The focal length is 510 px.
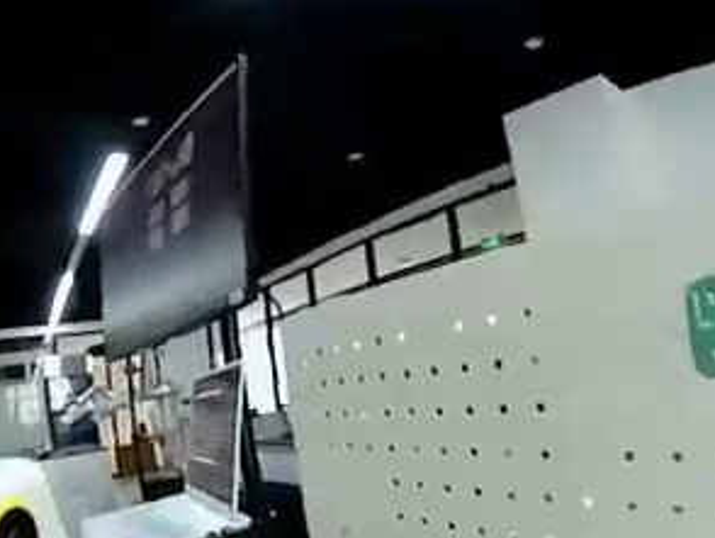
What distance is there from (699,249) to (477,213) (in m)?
3.788

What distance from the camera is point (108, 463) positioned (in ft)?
12.882

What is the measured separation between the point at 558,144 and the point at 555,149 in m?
0.033

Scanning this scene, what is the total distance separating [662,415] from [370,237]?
423.9cm

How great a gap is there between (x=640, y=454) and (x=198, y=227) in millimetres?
641

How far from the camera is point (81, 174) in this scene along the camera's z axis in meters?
3.152

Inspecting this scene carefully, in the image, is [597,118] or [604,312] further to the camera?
[597,118]

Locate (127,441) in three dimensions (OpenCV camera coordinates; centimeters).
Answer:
(-212.7, 147.4, 418.0)

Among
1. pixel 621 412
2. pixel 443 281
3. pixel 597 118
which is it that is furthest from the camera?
pixel 597 118

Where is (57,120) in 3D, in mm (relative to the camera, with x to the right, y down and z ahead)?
(-1739, -986, 2604)

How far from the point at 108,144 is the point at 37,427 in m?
3.176

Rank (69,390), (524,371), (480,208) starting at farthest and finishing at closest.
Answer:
(69,390) > (480,208) > (524,371)

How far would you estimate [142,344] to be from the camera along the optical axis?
2.794ft

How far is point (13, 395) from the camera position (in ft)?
14.411

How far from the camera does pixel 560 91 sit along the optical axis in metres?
2.806

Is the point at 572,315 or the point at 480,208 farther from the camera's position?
the point at 480,208

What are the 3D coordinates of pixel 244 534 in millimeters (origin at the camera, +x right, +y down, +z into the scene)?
(-170, 377, 663)

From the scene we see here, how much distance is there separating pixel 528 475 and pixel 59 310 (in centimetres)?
568.4

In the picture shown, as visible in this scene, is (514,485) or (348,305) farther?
(348,305)

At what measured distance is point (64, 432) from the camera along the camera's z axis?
424.1 centimetres

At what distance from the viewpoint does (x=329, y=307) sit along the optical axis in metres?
0.418

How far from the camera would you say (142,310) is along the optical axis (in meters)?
0.858

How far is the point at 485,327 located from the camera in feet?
0.963
